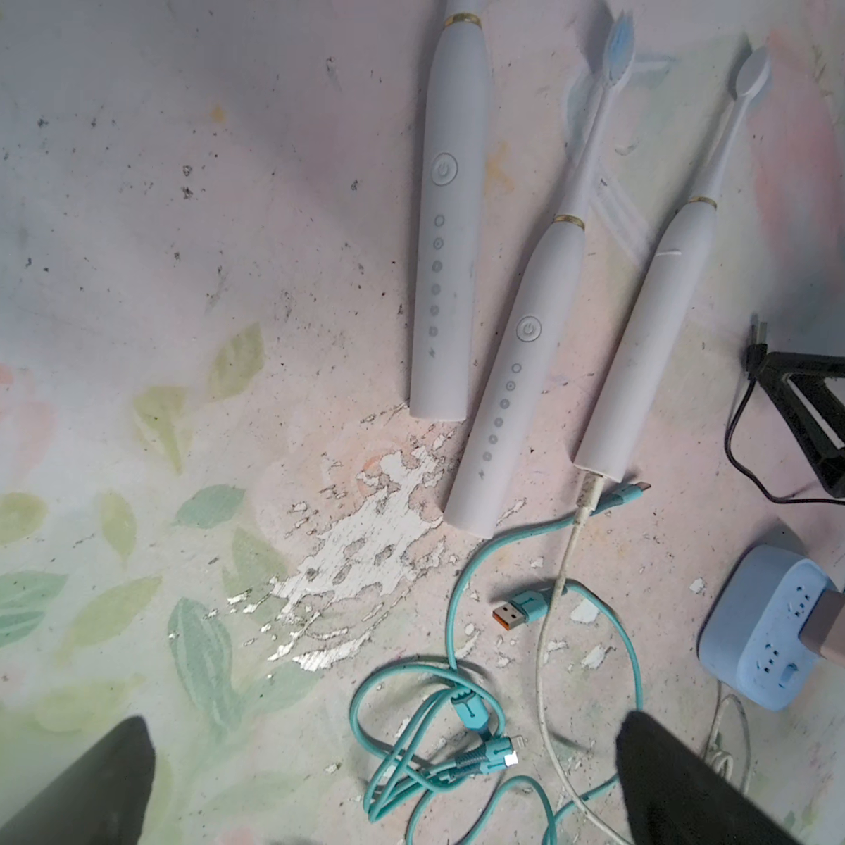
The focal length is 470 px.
Compared with the spot now at the image centre, does the blue power strip at (753, 653) slip out of the picture earlier or later when the camera turns left?
(A) later
(B) earlier
(B) earlier
A point one quarter of the way from the white electric toothbrush at (603, 455) toward the blue power strip at (753, 653) lies on which side of the white electric toothbrush at (603, 455), right or left?
(A) left
(B) right
(B) right
